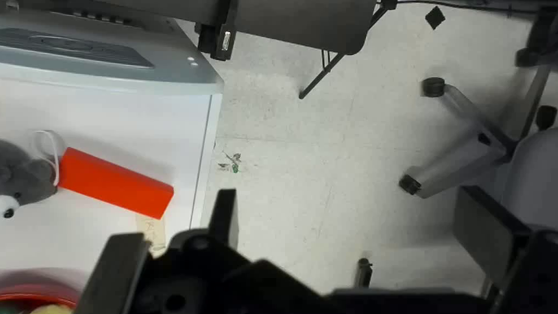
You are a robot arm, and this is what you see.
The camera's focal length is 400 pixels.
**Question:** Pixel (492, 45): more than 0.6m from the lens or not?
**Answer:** yes

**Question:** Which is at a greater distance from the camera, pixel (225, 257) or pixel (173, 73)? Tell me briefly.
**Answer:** Probably pixel (173, 73).

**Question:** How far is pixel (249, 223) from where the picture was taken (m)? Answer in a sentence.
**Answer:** Pixel (249, 223) sits about 1.35m away.

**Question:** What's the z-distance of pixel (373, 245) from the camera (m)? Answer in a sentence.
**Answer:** It's about 1.55m away.

